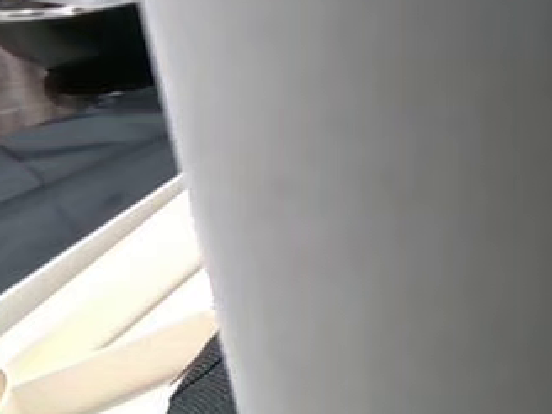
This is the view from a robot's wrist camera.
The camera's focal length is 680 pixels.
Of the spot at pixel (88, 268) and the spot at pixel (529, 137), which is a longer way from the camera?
The spot at pixel (88, 268).
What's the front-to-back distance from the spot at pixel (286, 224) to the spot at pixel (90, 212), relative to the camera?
48.5 cm.
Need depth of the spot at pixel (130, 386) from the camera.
34.2 cm.
